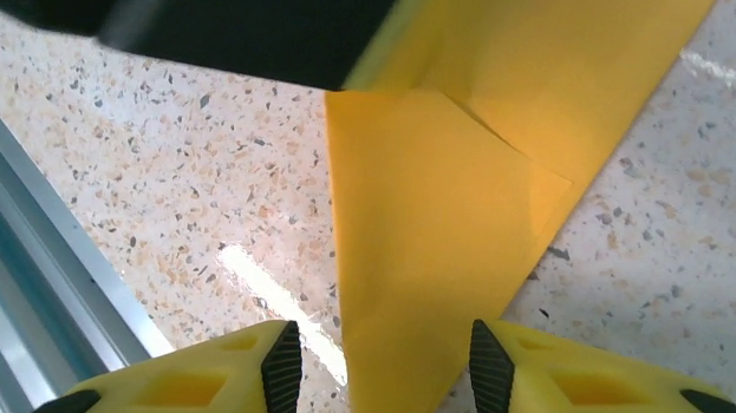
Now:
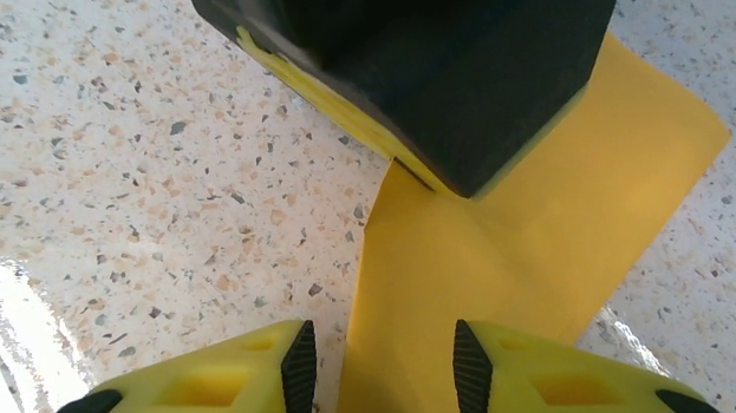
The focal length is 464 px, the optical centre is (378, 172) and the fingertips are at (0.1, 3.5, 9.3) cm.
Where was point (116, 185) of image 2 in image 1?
[174, 161]
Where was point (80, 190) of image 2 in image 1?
[154, 171]
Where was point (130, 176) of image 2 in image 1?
[181, 150]
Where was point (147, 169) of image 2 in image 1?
[190, 140]
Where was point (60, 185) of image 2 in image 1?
[141, 171]
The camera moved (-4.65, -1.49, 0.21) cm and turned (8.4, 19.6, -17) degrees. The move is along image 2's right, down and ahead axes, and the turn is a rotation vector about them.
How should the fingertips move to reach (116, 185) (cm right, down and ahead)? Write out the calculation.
Same point in image 1: (174, 161)
Lens distortion: small
Corrected for the turn = (174, 161) rotated by (-8.4, -19.6, 17) degrees = (-51, 133)
Disparity in x = -51 − 116 = -167 px
Pixels from centre = -51 − 378 = -429 px
Depth = (focal length × move right − pixels from centre × move ahead) ÷ disparity = (464 × (-4.65) − (-429) × 0.21) ÷ (-167) = (-2157.6 − (-90.09)) ÷ (-167) = -2067.51 ÷ (-167) = 12.4 cm
Right of the camera = (x − centre x) × depth ÷ focal length = (116 − 378) × 12.4 ÷ 464 = -7.0 cm
Down from the camera = (y − centre y) × depth ÷ focal length = (185 − 172) × 12.4 ÷ 464 = 0.3 cm
From the fingertips = (right, down, depth) − fingertips = (-7.0, 0.3, 12.4) − (0.1, 3.5, 9.3) = (-7.1, -3.2, 3.1) cm
If I closed now, would that point be between the fingertips? no
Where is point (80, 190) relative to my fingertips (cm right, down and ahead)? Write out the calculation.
Same point in image 1: (154, 171)
Lens distortion: small
Corrected for the turn = (154, 171) rotated by (-8.4, -19.6, 17) degrees = (-86, 136)
Disparity in x = -86 − 80 = -166 px
Pixels from centre = -86 − 378 = -464 px
Depth = (focal length × move right − pixels from centre × move ahead) ÷ disparity = (464 × (-4.65) − (-464) × 0.21) ÷ (-166) = (-2157.6 − (-97.44)) ÷ (-166) = -2060.16 ÷ (-166) = 12.4 cm
Right of the camera = (x − centre x) × depth ÷ focal length = (80 − 378) × 12.4 ÷ 464 = -8.0 cm
Down from the camera = (y − centre y) × depth ÷ focal length = (190 − 172) × 12.4 ÷ 464 = 0.5 cm
From the fingertips = (right, down, depth) − fingertips = (-8.0, 0.5, 12.4) − (0.1, 3.5, 9.3) = (-8.1, -3.0, 3.1) cm
If I closed now, would that point be between the fingertips? no
